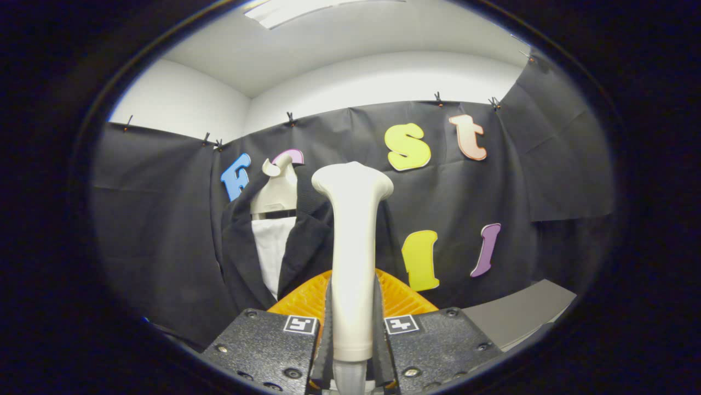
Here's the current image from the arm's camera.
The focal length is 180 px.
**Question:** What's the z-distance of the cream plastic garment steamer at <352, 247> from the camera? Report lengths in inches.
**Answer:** Maybe 4.7 inches.

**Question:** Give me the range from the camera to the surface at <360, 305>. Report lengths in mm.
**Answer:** That's 93 millimetres.

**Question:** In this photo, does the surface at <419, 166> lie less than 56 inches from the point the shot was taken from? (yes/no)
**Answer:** yes

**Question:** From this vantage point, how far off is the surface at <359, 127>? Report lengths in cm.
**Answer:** Somewhere near 85.6 centimetres.

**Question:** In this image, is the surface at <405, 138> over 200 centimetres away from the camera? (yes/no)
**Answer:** no

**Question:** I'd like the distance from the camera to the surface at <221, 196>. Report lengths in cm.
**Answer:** Roughly 88.5 centimetres.

